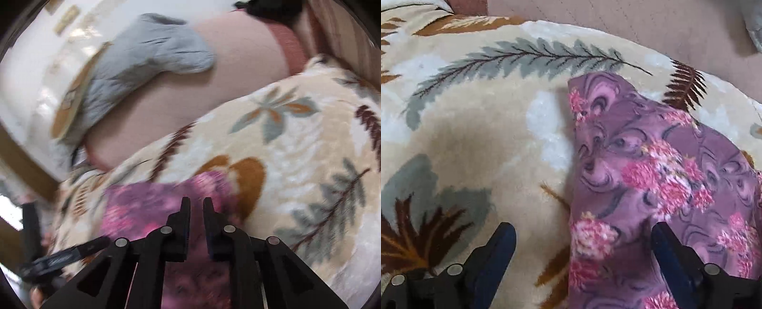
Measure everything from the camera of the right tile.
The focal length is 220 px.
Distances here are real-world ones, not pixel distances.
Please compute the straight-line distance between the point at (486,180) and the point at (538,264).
6.6 cm
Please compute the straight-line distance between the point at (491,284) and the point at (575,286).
4.8 cm
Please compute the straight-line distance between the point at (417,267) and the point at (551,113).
15.6 cm
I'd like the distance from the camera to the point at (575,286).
10.1 cm
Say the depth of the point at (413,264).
10.3 cm
